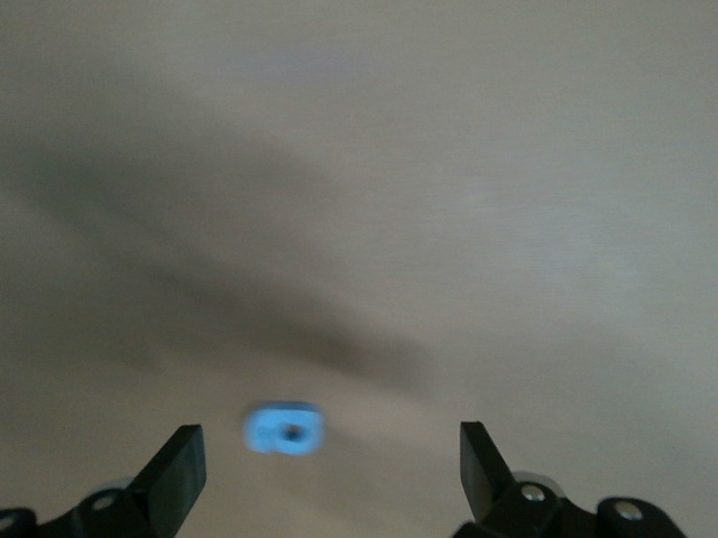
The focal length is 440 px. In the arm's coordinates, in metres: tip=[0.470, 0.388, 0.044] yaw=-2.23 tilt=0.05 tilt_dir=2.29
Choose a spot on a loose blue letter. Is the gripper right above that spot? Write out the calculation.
Loose blue letter: pixel (284, 429)
Spot straight below the gripper: (339, 378)
Offset right in the image ~ -0.026 m
Offset up in the image ~ -0.024 m
Image right, in the arm's axes = (cos(yaw), sin(yaw)) = (cos(-2.23), sin(-2.23)) = (-0.612, -0.790)
Image up, in the arm's axes = (-sin(yaw), cos(yaw)) = (0.790, -0.612)
Move = offset right * image right + offset up * image up = -0.026 * (-0.612, -0.790) + (-0.024) * (0.790, -0.612) = (-0.003, 0.035) m
Target = tip + move = (0.470, 0.388) + (-0.003, 0.035) = (0.467, 0.423) m
Distance to move = sqrt((-0.003)**2 + 0.035**2) = 0.035 m
Lined up (within 0.02 m)? 0.035 >= 0.02, so no
